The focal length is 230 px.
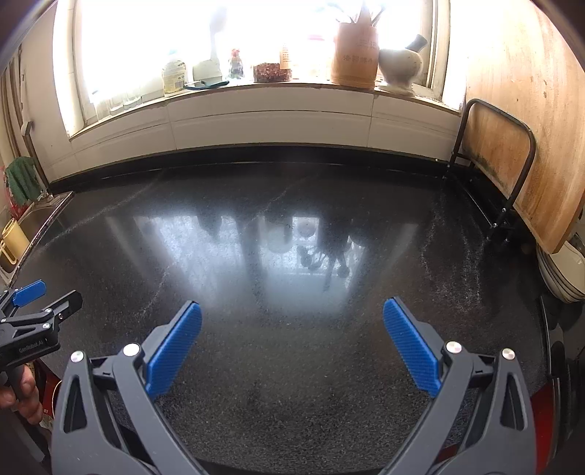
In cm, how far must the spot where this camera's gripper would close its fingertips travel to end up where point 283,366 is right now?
10.5

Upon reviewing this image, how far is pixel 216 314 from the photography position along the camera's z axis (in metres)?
0.228

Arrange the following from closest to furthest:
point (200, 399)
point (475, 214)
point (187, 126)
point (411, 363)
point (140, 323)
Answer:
point (411, 363) → point (200, 399) → point (140, 323) → point (475, 214) → point (187, 126)

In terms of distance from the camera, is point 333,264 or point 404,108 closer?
point 333,264

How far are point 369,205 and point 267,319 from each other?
9.93 inches

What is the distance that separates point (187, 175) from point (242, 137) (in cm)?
14.6

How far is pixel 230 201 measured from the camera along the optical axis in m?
0.369

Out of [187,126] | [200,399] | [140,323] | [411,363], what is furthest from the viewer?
[187,126]

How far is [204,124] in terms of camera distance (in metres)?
0.421

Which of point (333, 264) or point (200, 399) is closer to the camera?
point (200, 399)

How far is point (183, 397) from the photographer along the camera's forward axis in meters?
0.159

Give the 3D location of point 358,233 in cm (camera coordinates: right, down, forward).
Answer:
(9.4, -0.8, 31.7)

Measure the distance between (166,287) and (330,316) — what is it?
0.202 meters

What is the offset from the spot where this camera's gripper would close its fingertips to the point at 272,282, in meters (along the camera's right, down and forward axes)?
(-0.025, 0.014, 0.130)

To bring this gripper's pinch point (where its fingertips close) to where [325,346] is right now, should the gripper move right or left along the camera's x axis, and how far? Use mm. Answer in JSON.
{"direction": "right", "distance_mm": 30}

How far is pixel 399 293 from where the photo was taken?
0.245 metres

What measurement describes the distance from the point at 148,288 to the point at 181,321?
0.691ft

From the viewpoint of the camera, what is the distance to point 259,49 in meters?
0.339

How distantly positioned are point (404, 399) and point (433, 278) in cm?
16.3

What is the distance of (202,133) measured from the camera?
437 millimetres

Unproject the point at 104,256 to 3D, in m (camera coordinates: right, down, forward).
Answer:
(-0.318, 0.029, 0.279)

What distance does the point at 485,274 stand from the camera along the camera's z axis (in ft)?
0.837

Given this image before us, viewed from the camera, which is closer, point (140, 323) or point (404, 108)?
point (140, 323)

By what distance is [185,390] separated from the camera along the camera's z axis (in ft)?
0.541

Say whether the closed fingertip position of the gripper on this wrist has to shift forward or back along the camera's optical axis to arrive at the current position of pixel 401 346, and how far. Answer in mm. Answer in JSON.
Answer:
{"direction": "back", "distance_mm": 40}

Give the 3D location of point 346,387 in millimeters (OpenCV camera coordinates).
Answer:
(49, 138, 174)

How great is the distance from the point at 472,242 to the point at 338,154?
1.051ft
